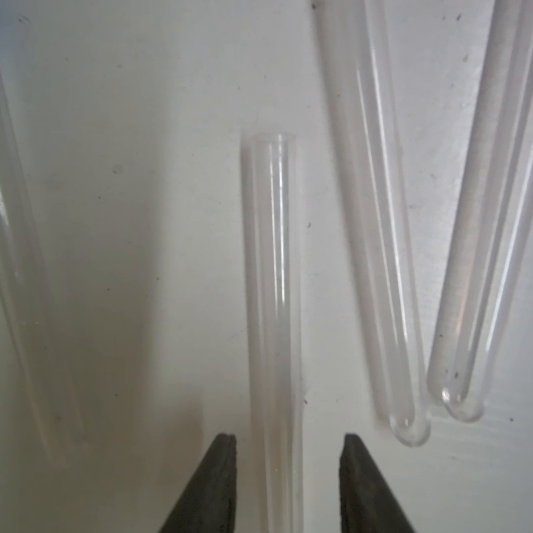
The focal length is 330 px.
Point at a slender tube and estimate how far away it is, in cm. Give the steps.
Pixel: (270, 218)
Opposite edges: (250, 349), (300, 347)
Apparent size = sqrt((300 - 250)**2 + (349 - 347)**2) = 50 px
Real size ~ 1.8 cm
Distance from the camera = focal length * real size / apparent size = 330 * 1.8 / 50 = 11.9 cm
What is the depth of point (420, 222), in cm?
11.0
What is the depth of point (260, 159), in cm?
11.1
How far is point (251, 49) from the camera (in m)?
0.106
